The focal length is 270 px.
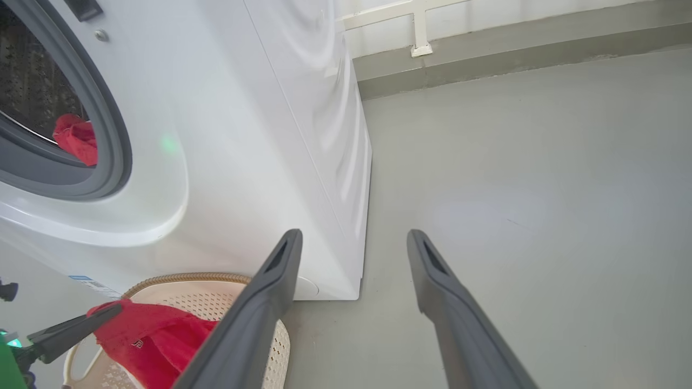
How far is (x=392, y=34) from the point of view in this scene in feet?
3.364

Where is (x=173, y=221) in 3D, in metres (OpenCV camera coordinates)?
(-0.220, 0.006, 0.339)

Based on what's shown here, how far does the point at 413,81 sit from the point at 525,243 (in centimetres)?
70.3

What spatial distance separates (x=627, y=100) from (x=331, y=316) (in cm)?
90.0

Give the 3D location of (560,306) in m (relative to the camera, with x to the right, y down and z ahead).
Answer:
(0.323, 0.136, 0.390)

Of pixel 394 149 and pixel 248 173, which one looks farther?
pixel 394 149

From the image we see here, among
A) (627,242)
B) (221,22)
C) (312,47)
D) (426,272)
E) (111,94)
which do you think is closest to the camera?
(426,272)

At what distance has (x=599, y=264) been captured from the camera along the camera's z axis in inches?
16.25

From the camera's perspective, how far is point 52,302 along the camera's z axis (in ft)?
2.305

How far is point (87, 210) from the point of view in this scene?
1.195ft

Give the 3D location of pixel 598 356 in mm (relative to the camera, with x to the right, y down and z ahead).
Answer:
(338, 187, 338)

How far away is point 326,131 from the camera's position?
362 millimetres

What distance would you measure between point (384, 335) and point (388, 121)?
0.667 meters

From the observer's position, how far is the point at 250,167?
9.63 inches

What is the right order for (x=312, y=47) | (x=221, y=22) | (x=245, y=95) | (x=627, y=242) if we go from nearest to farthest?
(x=221, y=22)
(x=245, y=95)
(x=312, y=47)
(x=627, y=242)

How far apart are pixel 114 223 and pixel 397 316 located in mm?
456

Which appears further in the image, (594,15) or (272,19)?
(594,15)

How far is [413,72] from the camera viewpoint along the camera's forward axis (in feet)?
2.986

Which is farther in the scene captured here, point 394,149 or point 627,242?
point 394,149

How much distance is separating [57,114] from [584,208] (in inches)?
35.76

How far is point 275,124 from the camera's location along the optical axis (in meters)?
0.226

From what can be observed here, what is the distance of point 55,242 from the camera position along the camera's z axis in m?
0.408

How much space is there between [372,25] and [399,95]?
1.042ft
